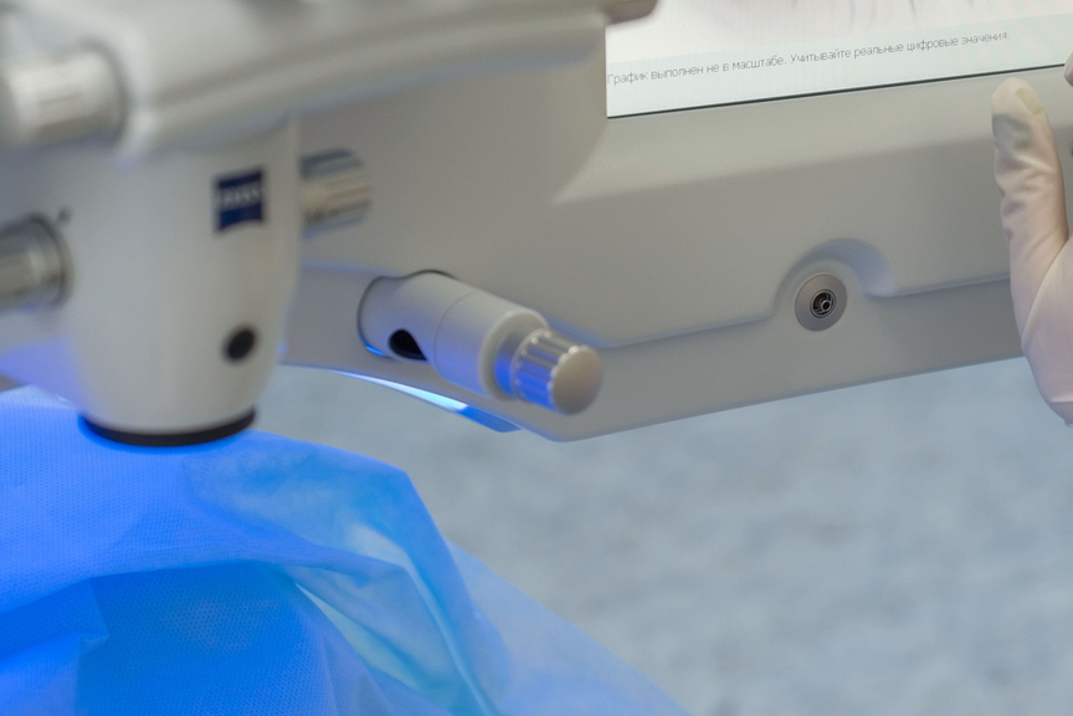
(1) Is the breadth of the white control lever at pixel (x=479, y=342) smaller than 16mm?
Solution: No
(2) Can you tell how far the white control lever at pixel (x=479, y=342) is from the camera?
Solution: Around 1063mm
